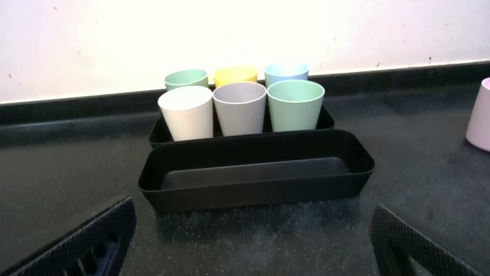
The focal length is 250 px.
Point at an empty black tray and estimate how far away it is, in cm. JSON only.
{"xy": [256, 188], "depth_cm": 26.6}
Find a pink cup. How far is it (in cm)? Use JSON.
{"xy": [479, 115], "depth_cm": 33.4}
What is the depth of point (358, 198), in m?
0.282
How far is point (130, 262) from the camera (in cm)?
23.8
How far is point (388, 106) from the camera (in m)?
0.450
